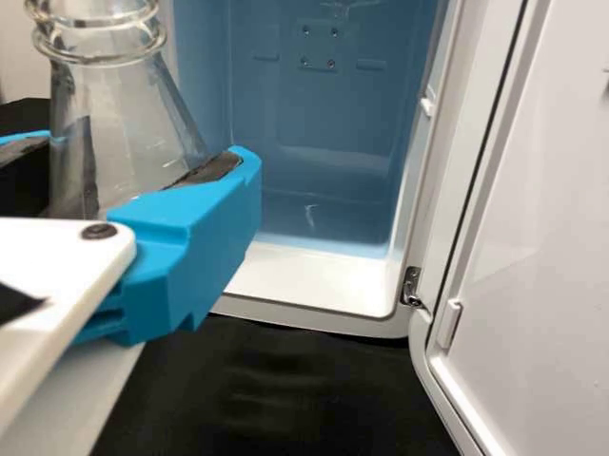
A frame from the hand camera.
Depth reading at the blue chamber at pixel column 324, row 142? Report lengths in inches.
19 inches
